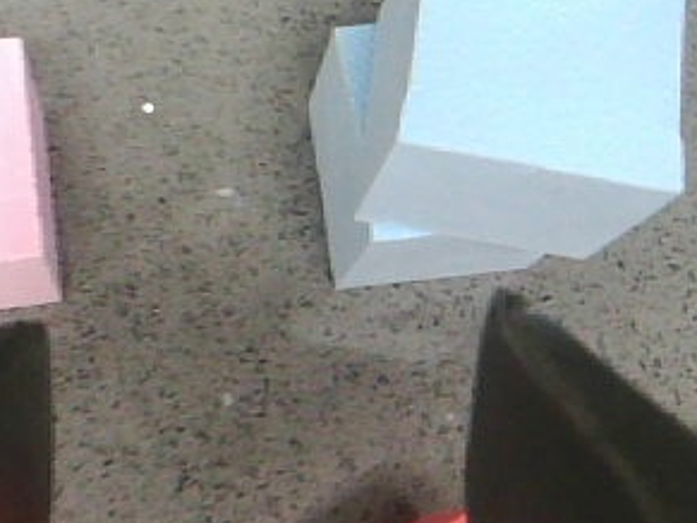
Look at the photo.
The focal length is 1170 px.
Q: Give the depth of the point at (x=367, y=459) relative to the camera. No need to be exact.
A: I'd estimate 34 cm.
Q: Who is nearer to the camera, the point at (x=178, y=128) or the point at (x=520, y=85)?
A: It looks like the point at (x=520, y=85) is nearer.
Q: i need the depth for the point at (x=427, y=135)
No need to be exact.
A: 24 cm.
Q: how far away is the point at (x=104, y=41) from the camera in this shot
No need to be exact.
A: I'd estimate 36 cm.
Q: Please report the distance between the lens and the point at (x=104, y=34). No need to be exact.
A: Roughly 36 cm.
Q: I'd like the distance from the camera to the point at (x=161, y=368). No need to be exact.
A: Somewhere near 34 cm.
